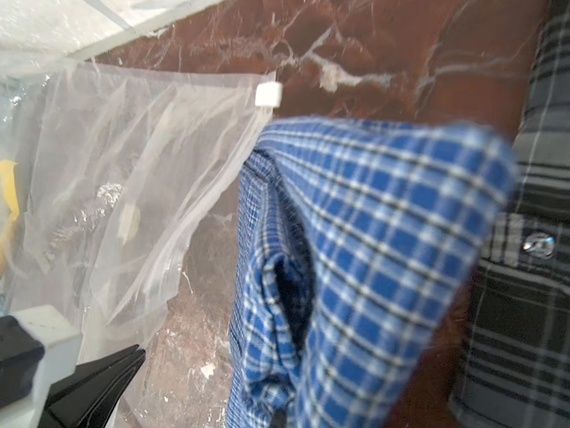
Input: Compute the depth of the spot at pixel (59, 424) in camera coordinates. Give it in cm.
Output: 20.0 centimetres.
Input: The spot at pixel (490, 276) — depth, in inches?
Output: 7.4 inches.
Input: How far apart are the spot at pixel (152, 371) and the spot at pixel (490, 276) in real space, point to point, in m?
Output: 0.373 metres.
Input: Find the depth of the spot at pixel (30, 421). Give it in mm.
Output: 172 millimetres.
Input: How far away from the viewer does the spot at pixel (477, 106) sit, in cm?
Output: 21.7 centimetres.
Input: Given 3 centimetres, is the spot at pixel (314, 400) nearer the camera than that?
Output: No.
